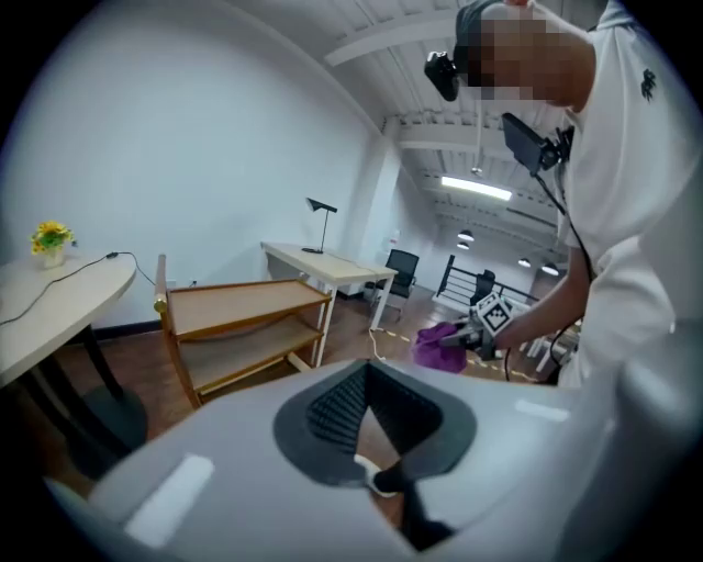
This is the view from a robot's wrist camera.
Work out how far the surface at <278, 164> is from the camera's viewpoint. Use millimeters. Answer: Around 1122 millimeters.
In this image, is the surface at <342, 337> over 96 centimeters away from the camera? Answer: Yes.
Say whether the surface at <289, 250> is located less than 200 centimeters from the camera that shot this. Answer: Yes.
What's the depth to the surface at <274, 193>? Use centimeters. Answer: Around 121.3 centimeters.
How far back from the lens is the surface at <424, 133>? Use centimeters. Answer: Around 170.9 centimeters.
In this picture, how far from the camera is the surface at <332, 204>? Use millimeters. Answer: Around 1747 millimeters.
